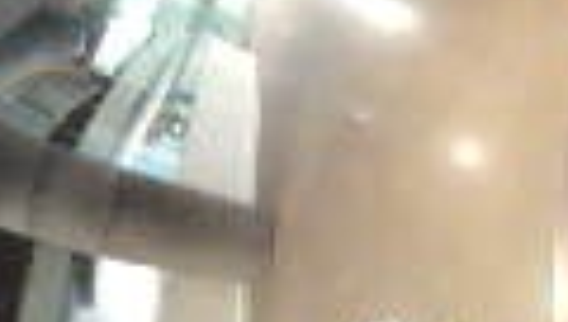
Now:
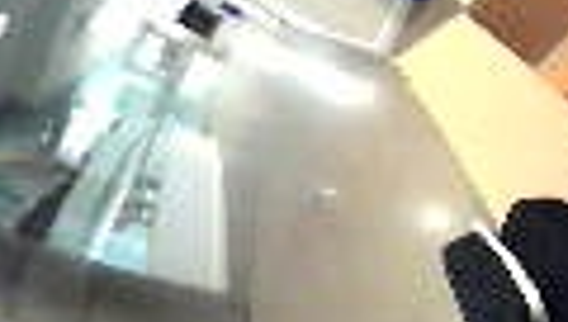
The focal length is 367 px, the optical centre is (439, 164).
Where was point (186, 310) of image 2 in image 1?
[215, 223]
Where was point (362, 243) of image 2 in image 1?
[401, 165]
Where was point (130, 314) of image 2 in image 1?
[157, 225]
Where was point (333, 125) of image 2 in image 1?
[379, 44]
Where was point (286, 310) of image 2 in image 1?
[316, 227]
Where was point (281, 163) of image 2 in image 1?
[321, 80]
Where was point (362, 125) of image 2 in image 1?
[410, 45]
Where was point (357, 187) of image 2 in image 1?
[401, 107]
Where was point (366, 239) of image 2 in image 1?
[407, 161]
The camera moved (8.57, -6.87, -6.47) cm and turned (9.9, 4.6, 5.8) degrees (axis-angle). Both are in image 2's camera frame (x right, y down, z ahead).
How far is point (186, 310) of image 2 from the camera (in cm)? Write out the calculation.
In image 1: (215, 223)
Lens distortion: too large to triangulate
Estimated depth ≈ 238.5 cm
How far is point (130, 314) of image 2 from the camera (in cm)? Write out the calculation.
In image 1: (157, 225)
Lens distortion: too large to triangulate
Estimated depth ≈ 202.8 cm
